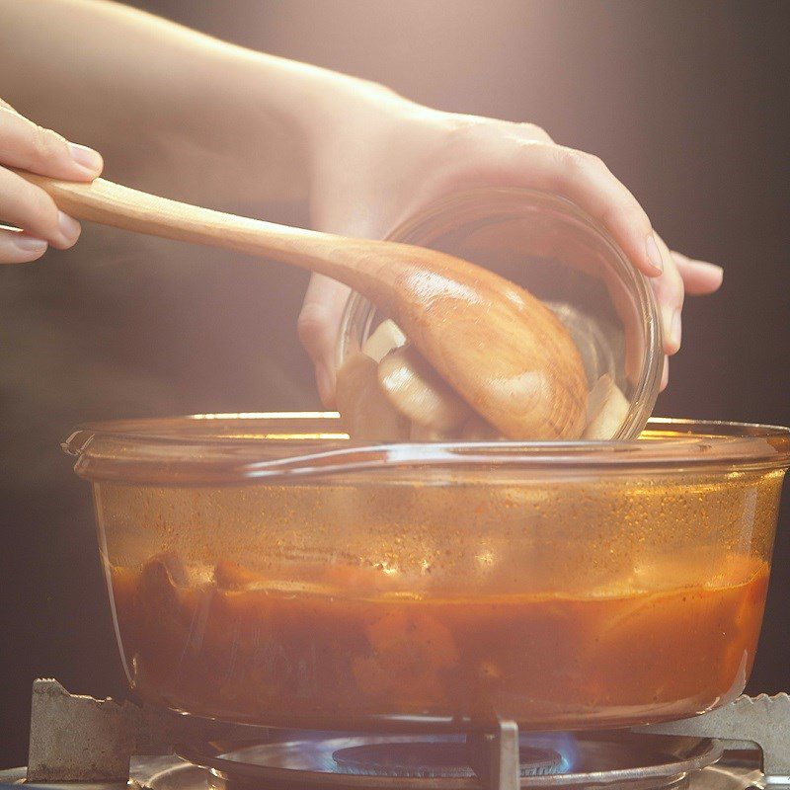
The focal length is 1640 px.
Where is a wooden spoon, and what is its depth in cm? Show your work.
Pixel: (407, 289)
Edges: (16, 171), (585, 384)
Apparent size = √((585 - 16)² + (384 - 171)²) = 608 px
Actual size ≈ 18.5 cm
Distance = focal length · actual size / apparent size = 1640 · 18.5 / 608 = 49.9 cm
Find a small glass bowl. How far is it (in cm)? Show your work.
Pixel: (553, 276)
Edges: (414, 217), (660, 339)
Apparent size = √((660 - 414)² + (339 - 217)²) = 275 px
Actual size ≈ 9.1 cm
Distance = focal length · actual size / apparent size = 1640 · 9.1 / 275 = 54.3 cm
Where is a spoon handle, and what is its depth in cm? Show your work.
Pixel: (195, 223)
Edges: (17, 173), (355, 268)
Apparent size = √((355 - 17)² + (268 - 173)²) = 351 px
Actual size ≈ 10.8 cm
Distance = focal length · actual size / apparent size = 1640 · 10.8 / 351 = 50.5 cm
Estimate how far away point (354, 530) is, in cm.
41.8
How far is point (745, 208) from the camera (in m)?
0.716
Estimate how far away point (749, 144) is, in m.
0.710
